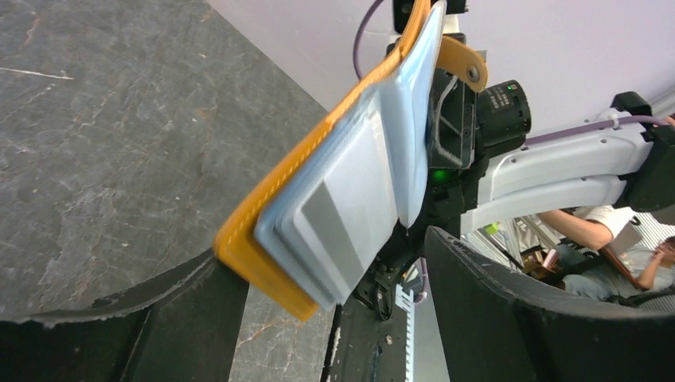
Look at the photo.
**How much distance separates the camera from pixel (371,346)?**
It's roughly 41.0 cm from the lens.

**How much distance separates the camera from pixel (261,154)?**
It's roughly 47.4 cm from the lens.

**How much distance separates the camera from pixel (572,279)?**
It's roughly 291.2 cm from the lens.

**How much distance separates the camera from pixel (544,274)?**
It's roughly 313.6 cm from the lens.

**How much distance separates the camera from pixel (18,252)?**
It's roughly 23.8 cm from the lens.

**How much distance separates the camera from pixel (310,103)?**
It's roughly 65.4 cm from the lens.

